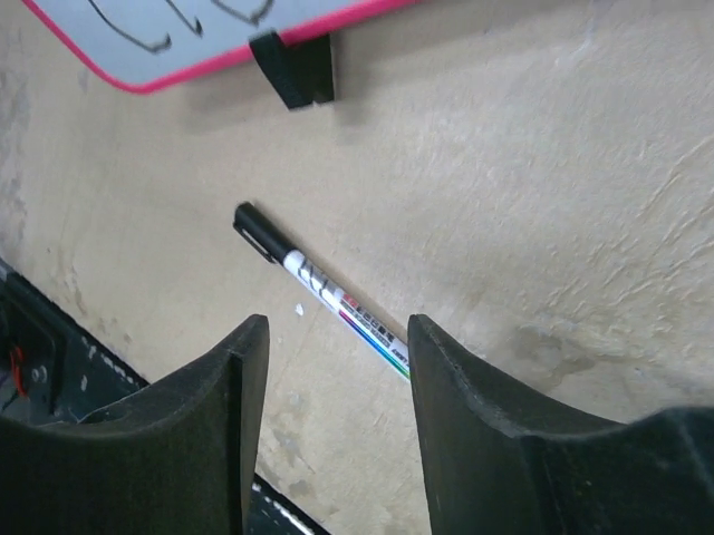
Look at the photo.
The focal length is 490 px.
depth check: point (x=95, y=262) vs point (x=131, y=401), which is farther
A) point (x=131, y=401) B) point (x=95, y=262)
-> B
